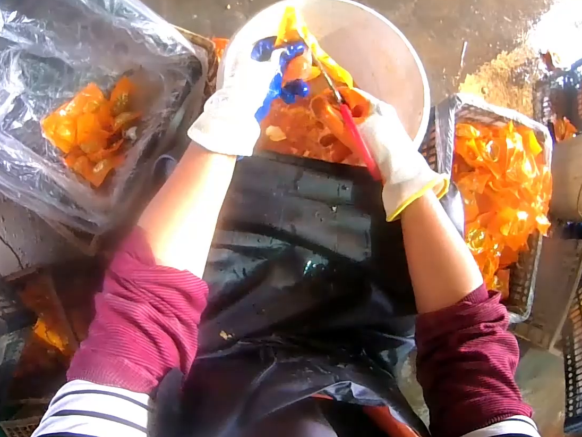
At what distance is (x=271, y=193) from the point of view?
1.149 feet

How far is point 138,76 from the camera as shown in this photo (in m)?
0.57

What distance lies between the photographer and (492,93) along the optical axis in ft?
2.54

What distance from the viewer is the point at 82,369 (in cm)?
18.7

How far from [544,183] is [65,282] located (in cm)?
111.9

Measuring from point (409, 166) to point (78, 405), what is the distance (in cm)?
36.3

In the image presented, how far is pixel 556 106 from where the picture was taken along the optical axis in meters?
0.81

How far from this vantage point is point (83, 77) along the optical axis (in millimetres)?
498

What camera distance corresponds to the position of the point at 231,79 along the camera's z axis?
29.8 cm

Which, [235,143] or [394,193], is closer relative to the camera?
[235,143]

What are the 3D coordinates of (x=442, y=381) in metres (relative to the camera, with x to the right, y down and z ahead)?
(0.144, 0.153, 0.257)

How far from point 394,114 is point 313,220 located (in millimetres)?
154

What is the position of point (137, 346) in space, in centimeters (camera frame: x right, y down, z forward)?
(-10.9, 9.6, 20.7)

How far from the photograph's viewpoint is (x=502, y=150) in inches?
21.57

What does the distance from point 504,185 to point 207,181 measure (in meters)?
0.56

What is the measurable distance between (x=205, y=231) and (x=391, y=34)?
0.43 m

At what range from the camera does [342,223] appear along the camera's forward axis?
361 millimetres

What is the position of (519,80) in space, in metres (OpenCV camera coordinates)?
(0.752, -0.421, 0.798)

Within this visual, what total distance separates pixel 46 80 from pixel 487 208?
0.89 m
